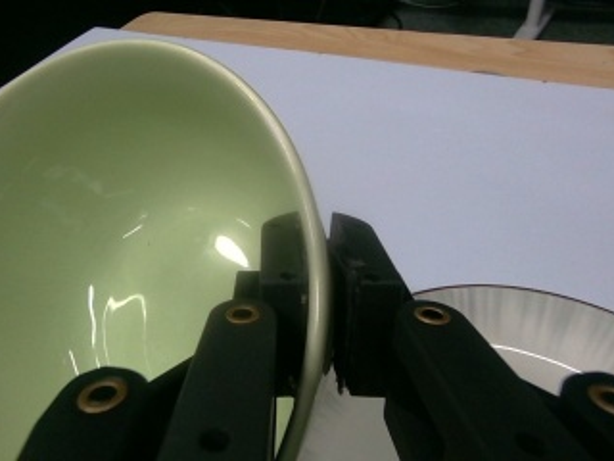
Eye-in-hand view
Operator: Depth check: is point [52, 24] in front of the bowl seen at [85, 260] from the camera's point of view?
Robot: No
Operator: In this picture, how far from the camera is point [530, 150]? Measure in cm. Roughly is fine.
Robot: Roughly 29 centimetres
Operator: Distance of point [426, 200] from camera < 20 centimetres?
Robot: No
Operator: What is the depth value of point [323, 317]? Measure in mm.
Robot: Roughly 78 millimetres
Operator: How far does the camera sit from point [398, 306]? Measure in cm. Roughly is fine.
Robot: Roughly 8 centimetres
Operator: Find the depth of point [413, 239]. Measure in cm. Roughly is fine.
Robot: Roughly 26 centimetres
